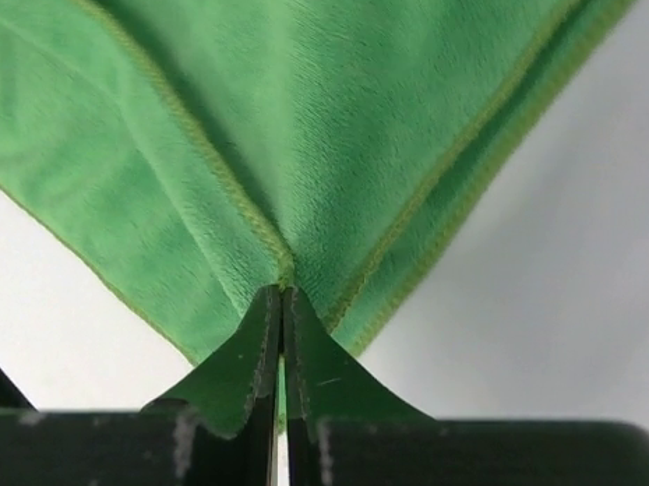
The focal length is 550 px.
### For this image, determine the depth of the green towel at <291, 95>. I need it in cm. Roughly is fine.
I'd say 19 centimeters.

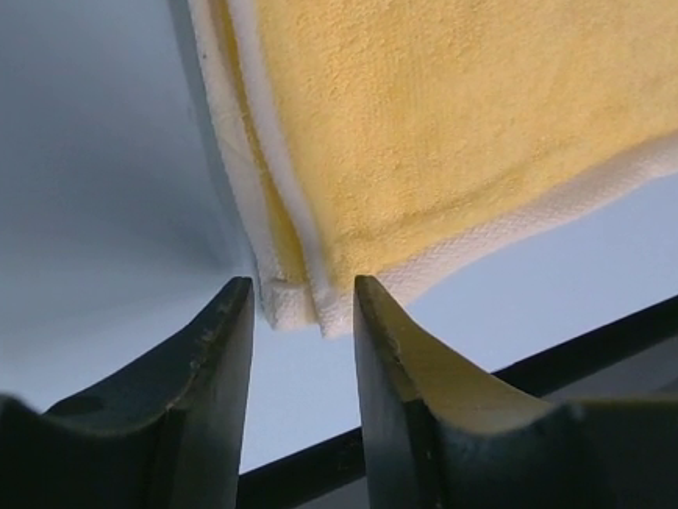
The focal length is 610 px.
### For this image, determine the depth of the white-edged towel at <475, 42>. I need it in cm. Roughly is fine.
I'd say 16 centimeters.

